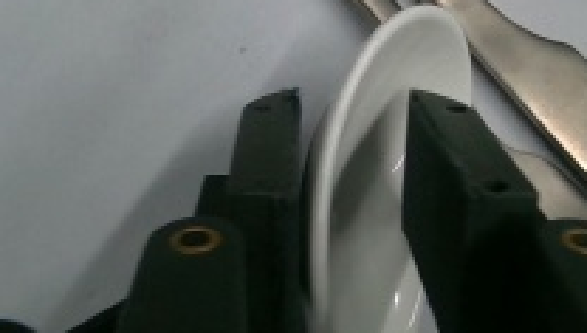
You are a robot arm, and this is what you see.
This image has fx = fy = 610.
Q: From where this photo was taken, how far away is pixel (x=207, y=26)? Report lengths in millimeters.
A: Around 123 mm.
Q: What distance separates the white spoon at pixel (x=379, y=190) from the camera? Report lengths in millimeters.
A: 102 mm from the camera.
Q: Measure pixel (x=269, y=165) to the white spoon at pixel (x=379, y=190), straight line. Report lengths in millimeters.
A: Close to 28 mm.
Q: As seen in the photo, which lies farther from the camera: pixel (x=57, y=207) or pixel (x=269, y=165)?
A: Pixel (x=57, y=207) is the farther one.
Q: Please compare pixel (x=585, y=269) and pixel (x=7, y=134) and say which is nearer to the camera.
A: Pixel (x=585, y=269) is in front.
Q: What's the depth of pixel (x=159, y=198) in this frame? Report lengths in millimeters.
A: Looks like 112 mm.
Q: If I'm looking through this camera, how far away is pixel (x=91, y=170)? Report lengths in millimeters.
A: Looks like 111 mm.
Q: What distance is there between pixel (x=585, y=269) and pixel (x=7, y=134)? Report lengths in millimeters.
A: 95 mm or so.
